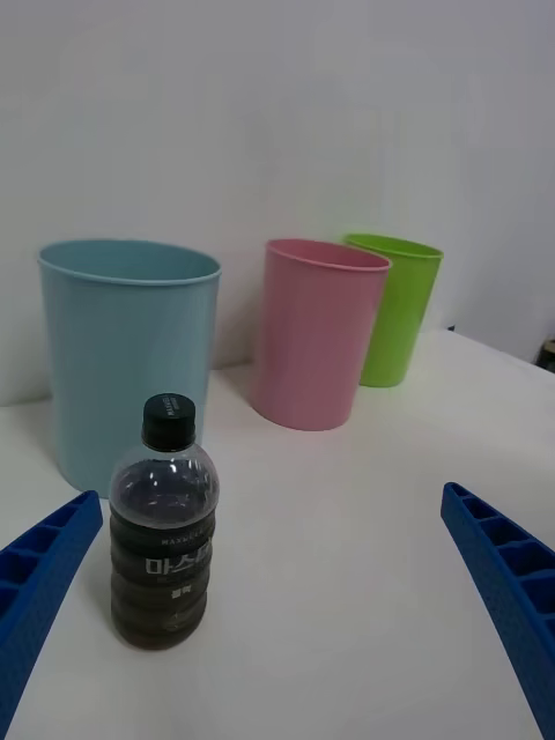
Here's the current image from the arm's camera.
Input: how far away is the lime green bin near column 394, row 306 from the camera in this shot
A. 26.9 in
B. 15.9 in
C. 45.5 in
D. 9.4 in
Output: A.
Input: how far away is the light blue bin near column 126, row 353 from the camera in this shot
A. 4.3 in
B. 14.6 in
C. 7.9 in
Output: B.
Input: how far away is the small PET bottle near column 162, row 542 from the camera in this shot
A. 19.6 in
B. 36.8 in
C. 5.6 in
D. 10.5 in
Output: D.
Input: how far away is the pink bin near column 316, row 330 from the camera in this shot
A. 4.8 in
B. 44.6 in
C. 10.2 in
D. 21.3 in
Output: D.
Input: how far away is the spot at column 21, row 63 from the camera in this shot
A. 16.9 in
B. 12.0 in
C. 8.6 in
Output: A.
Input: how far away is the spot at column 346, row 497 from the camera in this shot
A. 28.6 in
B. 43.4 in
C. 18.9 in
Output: C.
